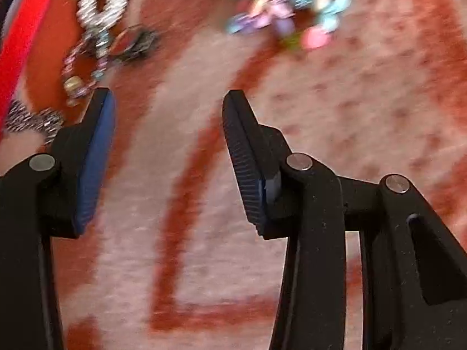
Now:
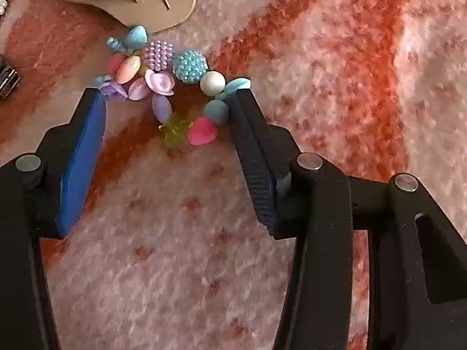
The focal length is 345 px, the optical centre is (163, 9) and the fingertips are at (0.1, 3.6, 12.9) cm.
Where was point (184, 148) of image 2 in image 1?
[306, 51]
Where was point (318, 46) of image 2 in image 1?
out of view
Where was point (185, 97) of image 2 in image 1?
[300, 16]
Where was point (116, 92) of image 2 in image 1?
[247, 24]
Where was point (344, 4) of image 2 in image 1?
out of view
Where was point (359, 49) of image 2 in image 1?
out of view
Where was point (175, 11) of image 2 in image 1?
out of view
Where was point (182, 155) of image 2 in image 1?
[307, 56]
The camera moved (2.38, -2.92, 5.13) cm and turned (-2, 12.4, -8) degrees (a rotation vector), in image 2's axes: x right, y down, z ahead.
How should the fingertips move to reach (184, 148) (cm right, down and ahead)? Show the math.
Match in image 1: (306, 51)
Lens distortion: large, but it mostly cancels out here
With the camera's turn undone = (306, 51) rotated by (2, -12.4, 8) degrees = (219, 50)
Shift in y = 50 - 148 = -98 px
Pixels from centre = 50 - 9 = 41 px
Depth = (focal length * move down - pixels from centre * move ahead) / shift = (345 * (-2.92) - 41 * 5.13) / (-98) = (-1007.4 - 210.33) / (-98) = -1217.73 / (-98) = 12.4 cm
Right of the camera ≈ 0.8 cm
Down from the camera ≈ 5.3 cm
Offset = (right, down, depth) - fingertips = (0.8, 5.3, 12.4) - (0.1, 3.6, 12.9) = (0.7, 1.7, -0.5) cm
Is that point where the fingertips would close? maybe
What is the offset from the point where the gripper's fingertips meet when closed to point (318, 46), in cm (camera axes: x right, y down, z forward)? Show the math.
Match in image 1: out of view, so can't triangulate
Estimated depth ≈ 12.3 cm
Right of the camera ≈ 6.0 cm
Down from the camera ≈ 1.4 cm
Offset = (right, down, depth) - fingertips = (6.0, 1.4, 12.3) - (0.1, 3.6, 12.9) = (5.9, -2.2, -0.6) cm
Is that point where the fingertips would close? no
